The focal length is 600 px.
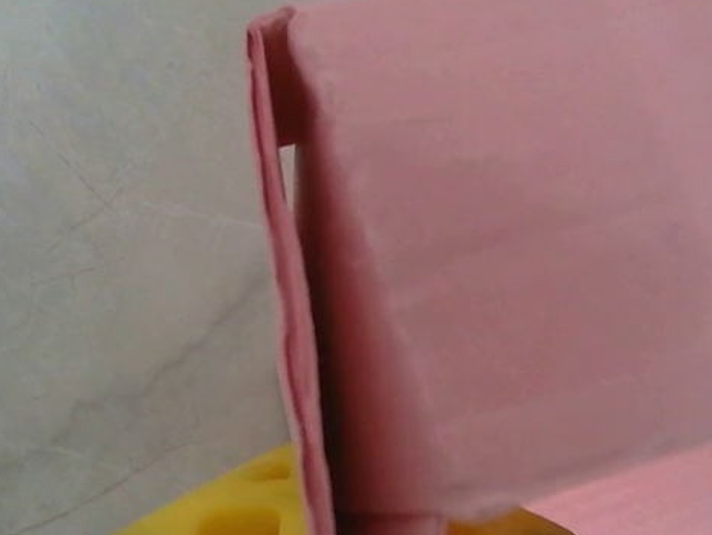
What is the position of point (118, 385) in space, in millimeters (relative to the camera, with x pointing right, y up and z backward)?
(-51, -26, -128)

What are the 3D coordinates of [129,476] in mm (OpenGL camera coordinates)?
(-48, -44, -124)

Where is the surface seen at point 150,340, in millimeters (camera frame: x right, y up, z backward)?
(-46, -16, -131)

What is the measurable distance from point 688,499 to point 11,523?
0.508ft

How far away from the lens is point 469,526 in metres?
0.068

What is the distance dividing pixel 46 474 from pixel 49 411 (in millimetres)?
13

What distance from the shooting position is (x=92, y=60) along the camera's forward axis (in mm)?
142

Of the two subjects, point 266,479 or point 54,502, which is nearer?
point 266,479

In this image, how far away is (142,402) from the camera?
128 millimetres

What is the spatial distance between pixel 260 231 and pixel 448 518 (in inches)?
3.48

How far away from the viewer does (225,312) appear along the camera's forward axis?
136 mm

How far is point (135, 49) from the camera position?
145mm

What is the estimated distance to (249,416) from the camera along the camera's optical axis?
133 mm

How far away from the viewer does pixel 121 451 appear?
0.411 ft

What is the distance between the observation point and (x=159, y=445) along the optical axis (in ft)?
0.417

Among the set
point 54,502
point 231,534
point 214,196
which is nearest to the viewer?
point 231,534

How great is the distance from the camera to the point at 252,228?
142mm

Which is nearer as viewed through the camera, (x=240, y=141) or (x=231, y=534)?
(x=231, y=534)

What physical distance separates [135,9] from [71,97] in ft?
0.094

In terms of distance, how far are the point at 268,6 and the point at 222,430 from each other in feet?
0.353

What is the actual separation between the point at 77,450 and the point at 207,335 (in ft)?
0.117

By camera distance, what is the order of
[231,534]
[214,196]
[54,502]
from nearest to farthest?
[231,534], [54,502], [214,196]

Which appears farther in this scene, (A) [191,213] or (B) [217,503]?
(A) [191,213]
